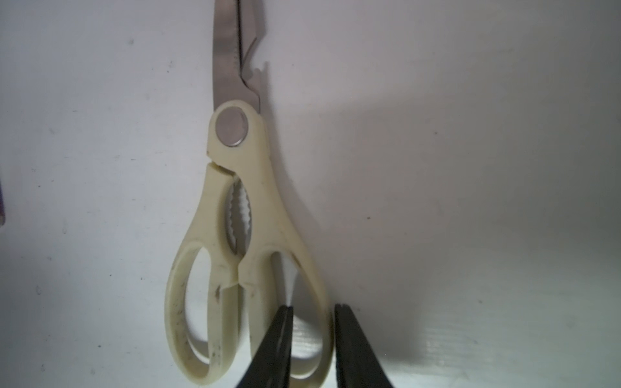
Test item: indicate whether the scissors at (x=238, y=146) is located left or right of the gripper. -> Left.
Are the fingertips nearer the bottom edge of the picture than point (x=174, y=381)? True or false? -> False.
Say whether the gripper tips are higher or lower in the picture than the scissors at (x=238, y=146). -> Lower.
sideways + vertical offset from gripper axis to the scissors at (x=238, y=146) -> Left: 0.030 m, then up: 0.064 m.
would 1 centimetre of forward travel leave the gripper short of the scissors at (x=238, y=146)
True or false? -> True.
